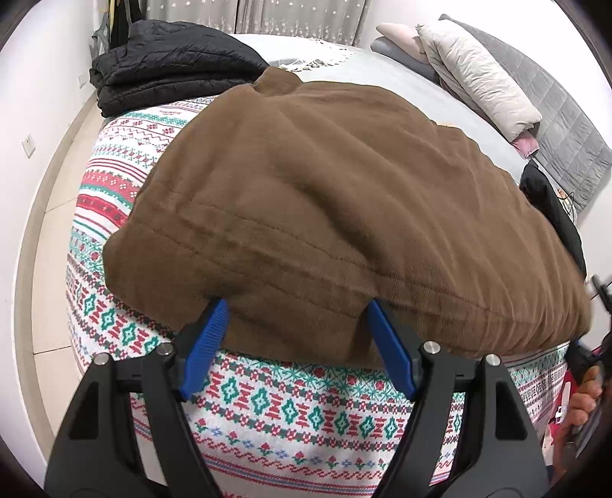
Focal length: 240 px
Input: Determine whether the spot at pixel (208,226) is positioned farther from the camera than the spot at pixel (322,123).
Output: nope
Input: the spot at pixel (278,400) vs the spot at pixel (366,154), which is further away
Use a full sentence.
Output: Measured from the camera, the farther of the spot at pixel (278,400) and the spot at pixel (366,154) is the spot at pixel (366,154).
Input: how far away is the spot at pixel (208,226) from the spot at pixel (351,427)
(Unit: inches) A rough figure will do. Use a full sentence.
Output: The actual distance between the spot at pixel (351,427) and the spot at pixel (208,226) is close to 5 inches.
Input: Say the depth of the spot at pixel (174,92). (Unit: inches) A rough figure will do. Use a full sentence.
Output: In camera coordinates, the spot at pixel (174,92) has a depth of 10 inches.
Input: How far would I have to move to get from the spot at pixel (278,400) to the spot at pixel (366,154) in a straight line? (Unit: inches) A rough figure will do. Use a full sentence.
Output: The real-world distance between the spot at pixel (278,400) and the spot at pixel (366,154) is approximately 7 inches.
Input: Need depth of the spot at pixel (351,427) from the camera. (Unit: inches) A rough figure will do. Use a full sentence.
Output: The distance between the lens and the spot at pixel (351,427) is 4 inches.
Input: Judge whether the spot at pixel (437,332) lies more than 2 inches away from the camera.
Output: yep
